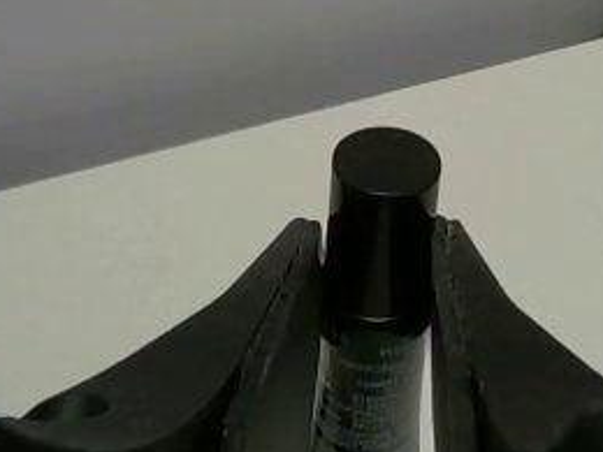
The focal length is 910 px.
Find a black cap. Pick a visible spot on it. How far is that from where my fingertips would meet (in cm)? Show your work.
Where the fingertips would meet: pixel (377, 245), depth ≈ 14.9 cm
Black cap: pixel (386, 170), depth ≈ 12.7 cm
Forward = object depth - fingertip depth = 12.7 - 14.9 = -2.2 cm
Right of the fingertips ≈ 0.2 cm
Down from the fingertips ≈ -1.3 cm
Straight-line distance = sqrt(forward^2 + right^2 + down^2) = sqrt((-2.2)^2 + 0.2^2 + (-1.3)^2) = 2.6 cm
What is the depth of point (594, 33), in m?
0.663
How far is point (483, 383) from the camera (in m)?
0.084
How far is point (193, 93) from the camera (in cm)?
59.5
